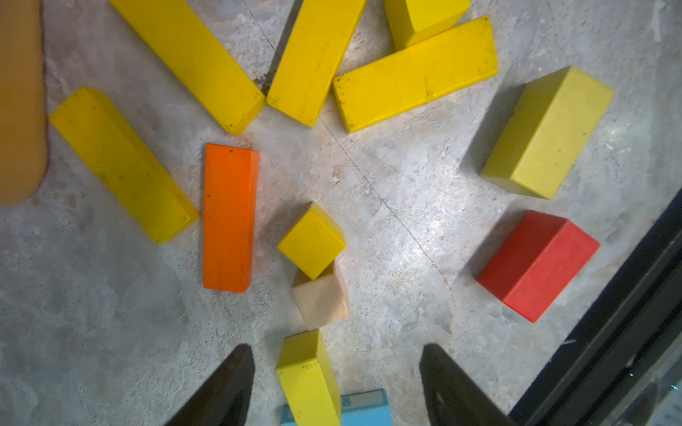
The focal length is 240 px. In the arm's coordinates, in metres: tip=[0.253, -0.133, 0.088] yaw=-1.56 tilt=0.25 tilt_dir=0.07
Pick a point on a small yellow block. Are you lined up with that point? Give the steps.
Small yellow block: pixel (564, 101)
Where the gripper would land: (338, 286)
Error right in the picture ≈ 0.118 m
Error up in the picture ≈ 0.098 m
Picture right, in the arm's axes = (cos(yaw), sin(yaw)) = (cos(-1.56), sin(-1.56)) = (0.011, -1.000)
Picture up, in the arm's axes = (-sin(yaw), cos(yaw)) = (1.000, 0.011)
Move = error right * picture right + error up * picture up = 0.118 * (0.011, -1.000) + 0.098 * (1.000, 0.011) = (0.099, -0.117) m
New position = tip + move = (0.253, -0.133) + (0.099, -0.117) = (0.352, -0.250) m
Distance to move = sqrt(0.099^2 + (-0.117)^2) = 0.153 m
Lined up (within 0.02 m)? 0.153 >= 0.02, so no
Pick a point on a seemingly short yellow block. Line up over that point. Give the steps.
Seemingly short yellow block: pixel (88, 121)
Where the gripper would land: (338, 286)
Error right in the picture ≈ -0.144 m
Error up in the picture ≈ 0.092 m
Picture right, in the arm's axes = (cos(yaw), sin(yaw)) = (cos(-1.56), sin(-1.56)) = (0.011, -1.000)
Picture up, in the arm's axes = (-sin(yaw), cos(yaw)) = (1.000, 0.011)
Move = error right * picture right + error up * picture up = -0.144 * (0.011, -1.000) + 0.092 * (1.000, 0.011) = (0.090, 0.145) m
New position = tip + move = (0.253, -0.133) + (0.090, 0.145) = (0.343, 0.012) m
Distance to move = sqrt(0.090^2 + 0.145^2) = 0.171 m
Already lined up (within 0.02 m)? 0.171 >= 0.02, so no
